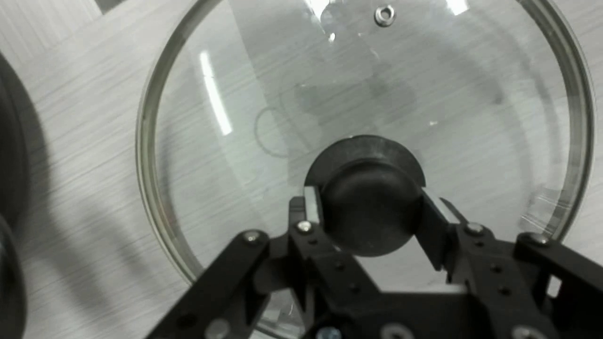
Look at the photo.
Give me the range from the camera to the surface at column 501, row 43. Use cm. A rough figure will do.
About 20 centimetres
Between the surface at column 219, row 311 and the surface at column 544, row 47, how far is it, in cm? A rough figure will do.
About 22 centimetres
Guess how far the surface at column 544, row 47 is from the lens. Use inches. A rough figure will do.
About 8 inches
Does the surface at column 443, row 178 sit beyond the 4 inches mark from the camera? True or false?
True
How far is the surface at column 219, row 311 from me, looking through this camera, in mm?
About 86 millimetres
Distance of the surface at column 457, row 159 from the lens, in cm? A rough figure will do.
About 22 centimetres
